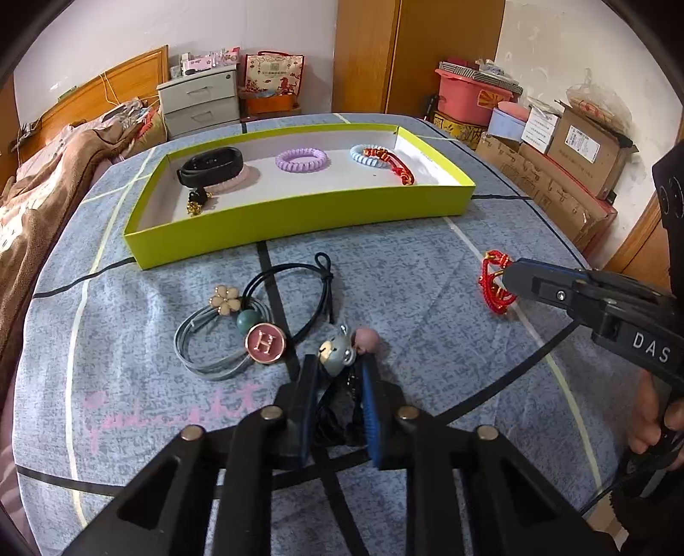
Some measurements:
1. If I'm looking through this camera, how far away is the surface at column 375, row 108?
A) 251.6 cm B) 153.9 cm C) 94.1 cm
C) 94.1 cm
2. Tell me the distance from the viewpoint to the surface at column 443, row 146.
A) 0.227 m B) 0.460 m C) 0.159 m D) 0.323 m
D) 0.323 m
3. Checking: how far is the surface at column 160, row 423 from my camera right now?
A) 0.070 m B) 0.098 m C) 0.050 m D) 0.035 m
B) 0.098 m
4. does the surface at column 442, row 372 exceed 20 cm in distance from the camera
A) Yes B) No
B) No
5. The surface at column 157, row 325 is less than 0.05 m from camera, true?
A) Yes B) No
B) No
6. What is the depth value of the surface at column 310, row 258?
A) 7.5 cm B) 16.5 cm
B) 16.5 cm
